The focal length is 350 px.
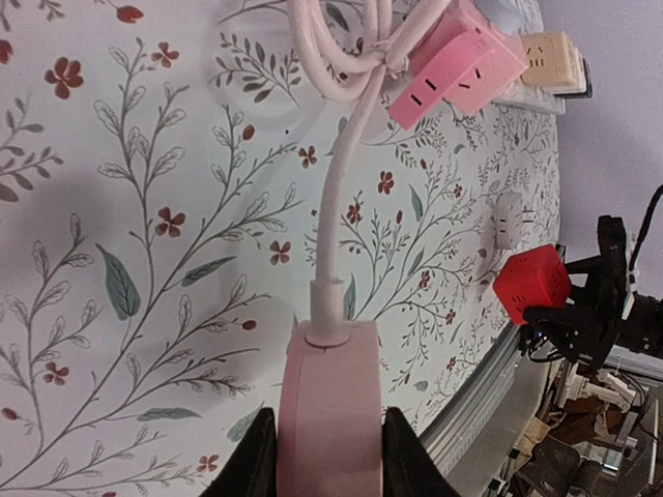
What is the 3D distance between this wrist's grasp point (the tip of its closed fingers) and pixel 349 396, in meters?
0.01

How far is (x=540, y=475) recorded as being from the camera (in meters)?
1.46

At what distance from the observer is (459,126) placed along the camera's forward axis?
0.29 meters

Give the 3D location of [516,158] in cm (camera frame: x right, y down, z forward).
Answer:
(24.2, -10.9, 40.3)

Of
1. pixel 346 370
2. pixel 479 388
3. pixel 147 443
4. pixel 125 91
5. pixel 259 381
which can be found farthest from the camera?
pixel 479 388

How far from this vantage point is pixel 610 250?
23.7 centimetres

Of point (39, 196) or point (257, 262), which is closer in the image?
point (39, 196)

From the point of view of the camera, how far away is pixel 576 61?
310mm

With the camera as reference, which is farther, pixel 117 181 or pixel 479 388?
pixel 479 388

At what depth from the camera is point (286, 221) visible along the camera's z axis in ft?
0.61

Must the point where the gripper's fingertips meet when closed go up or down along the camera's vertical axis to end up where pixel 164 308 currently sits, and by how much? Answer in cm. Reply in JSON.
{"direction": "up", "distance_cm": 2.3}

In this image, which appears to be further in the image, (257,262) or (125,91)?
(257,262)

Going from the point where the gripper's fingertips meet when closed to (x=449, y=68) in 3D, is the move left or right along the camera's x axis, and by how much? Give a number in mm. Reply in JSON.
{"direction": "right", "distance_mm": 66}

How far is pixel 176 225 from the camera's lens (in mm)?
148

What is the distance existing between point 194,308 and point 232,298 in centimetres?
2.1

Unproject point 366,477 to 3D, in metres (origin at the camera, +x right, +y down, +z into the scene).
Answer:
(0.009, 0.059, 0.075)

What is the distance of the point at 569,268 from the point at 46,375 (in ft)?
1.44

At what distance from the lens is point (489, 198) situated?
355 millimetres

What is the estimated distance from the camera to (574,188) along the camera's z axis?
629 millimetres

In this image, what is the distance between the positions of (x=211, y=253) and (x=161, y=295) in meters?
0.03

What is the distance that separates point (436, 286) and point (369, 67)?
0.21 meters

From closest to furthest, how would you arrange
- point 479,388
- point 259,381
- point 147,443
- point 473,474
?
1. point 147,443
2. point 259,381
3. point 479,388
4. point 473,474

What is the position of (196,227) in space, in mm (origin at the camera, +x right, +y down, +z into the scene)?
(-61, -7, 154)

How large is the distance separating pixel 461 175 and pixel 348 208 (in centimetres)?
14.7

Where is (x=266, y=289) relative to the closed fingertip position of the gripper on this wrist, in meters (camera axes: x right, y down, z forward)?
(-0.033, -0.028, 0.092)

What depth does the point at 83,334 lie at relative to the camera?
0.404 ft

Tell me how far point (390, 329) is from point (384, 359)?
1.00 inches
